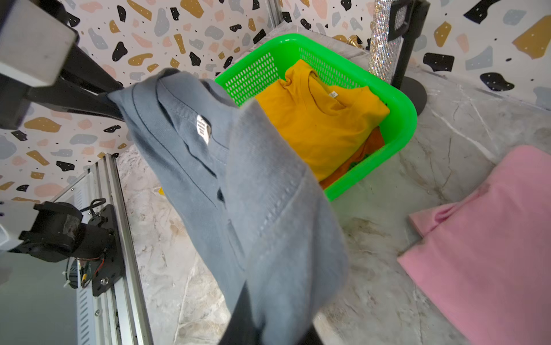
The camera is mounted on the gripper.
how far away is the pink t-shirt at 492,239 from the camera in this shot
Its depth is about 246 mm.
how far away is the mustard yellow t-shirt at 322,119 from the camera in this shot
Its depth is about 359 mm.
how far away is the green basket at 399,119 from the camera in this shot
Its depth is about 276 mm.
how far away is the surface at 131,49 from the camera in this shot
Its depth is about 529 mm.
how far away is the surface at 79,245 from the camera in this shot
Its depth is about 390 mm.
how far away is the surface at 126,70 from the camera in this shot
Its depth is about 547 mm.
